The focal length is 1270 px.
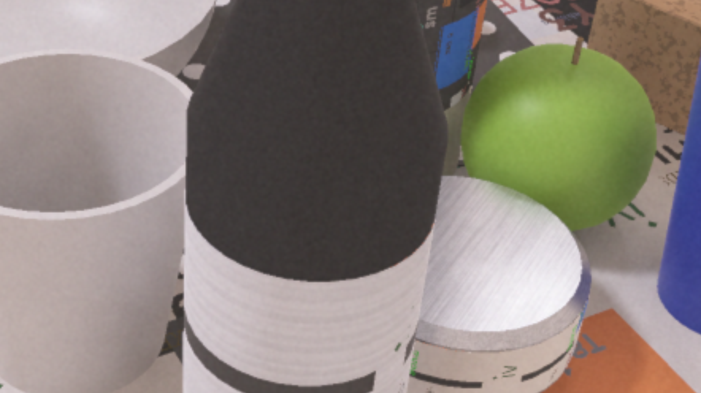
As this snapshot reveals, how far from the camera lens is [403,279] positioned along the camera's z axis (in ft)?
0.963

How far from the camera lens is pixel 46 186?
1.374 ft

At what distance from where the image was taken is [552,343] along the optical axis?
39.8 cm

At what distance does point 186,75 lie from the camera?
21.38 inches

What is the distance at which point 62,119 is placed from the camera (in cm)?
40.9

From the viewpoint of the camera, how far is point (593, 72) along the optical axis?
0.452 metres

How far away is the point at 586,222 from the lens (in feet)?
1.509

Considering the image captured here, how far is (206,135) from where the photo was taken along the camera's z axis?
274mm
